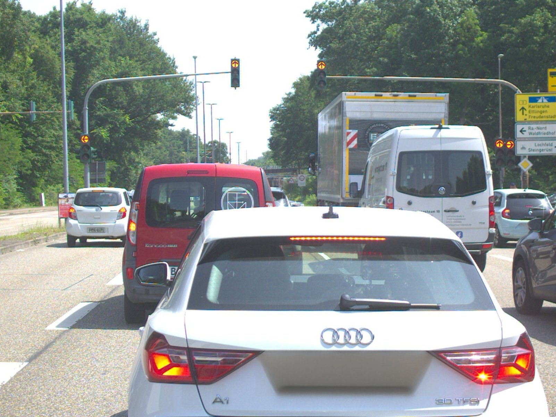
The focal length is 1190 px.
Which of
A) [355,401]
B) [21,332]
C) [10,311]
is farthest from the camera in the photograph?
[10,311]

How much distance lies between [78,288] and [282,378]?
542 inches

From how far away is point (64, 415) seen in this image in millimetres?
7968

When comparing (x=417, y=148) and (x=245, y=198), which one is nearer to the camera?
(x=245, y=198)

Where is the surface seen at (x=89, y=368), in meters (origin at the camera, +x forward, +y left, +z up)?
(9.94, 1.57, -1.33)

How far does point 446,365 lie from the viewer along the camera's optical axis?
447cm

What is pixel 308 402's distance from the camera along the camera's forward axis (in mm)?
4508

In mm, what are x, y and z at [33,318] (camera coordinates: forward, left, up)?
(13832, 2851, -1276)

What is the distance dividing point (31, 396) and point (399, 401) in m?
4.84

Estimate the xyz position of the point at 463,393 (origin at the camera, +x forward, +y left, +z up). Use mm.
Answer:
(4506, -700, -692)

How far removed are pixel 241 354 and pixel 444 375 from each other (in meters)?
0.77

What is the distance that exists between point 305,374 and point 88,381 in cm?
523

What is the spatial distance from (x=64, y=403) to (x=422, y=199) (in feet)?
43.1

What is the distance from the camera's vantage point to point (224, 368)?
4514 millimetres

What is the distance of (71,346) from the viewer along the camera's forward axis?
447 inches

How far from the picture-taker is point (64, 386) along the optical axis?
29.9 feet

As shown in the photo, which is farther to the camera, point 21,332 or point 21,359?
point 21,332

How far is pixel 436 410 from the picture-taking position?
4.49m

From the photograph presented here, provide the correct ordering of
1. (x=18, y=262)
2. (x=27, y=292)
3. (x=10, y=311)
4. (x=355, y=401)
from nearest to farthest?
(x=355, y=401) → (x=10, y=311) → (x=27, y=292) → (x=18, y=262)

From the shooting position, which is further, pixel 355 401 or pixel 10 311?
pixel 10 311

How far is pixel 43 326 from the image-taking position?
12.9 meters

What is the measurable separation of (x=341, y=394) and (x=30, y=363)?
6.32m

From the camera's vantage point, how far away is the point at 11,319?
13.5 metres
